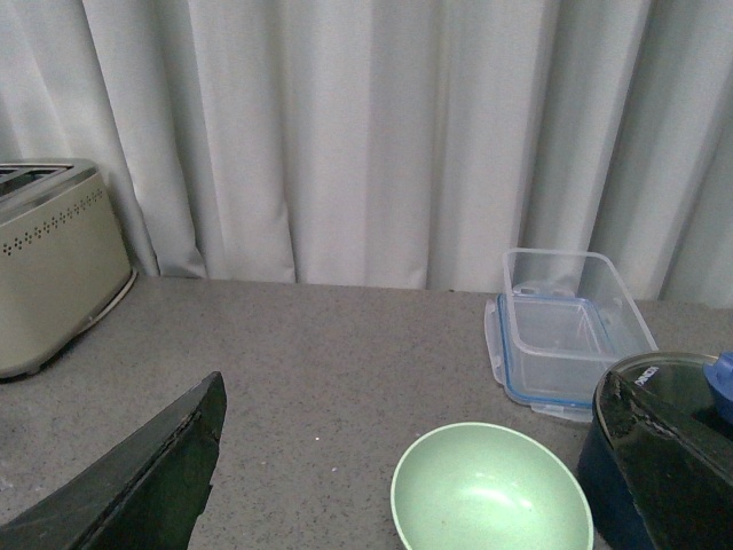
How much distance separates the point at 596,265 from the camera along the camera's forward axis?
1.878ft

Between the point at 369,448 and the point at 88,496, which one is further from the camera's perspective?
the point at 369,448

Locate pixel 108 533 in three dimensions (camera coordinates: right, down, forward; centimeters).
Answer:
(-3.6, 3.5, 6.2)

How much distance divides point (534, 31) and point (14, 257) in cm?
58.1

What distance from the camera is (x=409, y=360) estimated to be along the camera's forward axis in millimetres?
513

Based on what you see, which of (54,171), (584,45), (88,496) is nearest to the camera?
(88,496)

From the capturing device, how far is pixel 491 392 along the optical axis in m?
0.470

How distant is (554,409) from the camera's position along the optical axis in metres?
0.444

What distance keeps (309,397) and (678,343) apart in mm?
443

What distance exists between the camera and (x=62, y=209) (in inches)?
20.39

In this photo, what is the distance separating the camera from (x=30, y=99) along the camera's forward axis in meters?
0.560

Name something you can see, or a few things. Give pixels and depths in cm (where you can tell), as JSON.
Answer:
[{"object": "clear plastic box", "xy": [567, 332]}, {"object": "blue knob", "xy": [722, 374]}, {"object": "green bowl", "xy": [493, 495], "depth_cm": 35.9}]

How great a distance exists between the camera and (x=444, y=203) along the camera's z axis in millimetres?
585

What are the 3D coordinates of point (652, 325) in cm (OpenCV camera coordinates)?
(36.1, 5.7, 57.2)

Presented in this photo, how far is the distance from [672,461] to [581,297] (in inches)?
22.53

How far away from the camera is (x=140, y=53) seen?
504 millimetres

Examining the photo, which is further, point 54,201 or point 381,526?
point 54,201

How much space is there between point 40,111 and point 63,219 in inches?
6.41
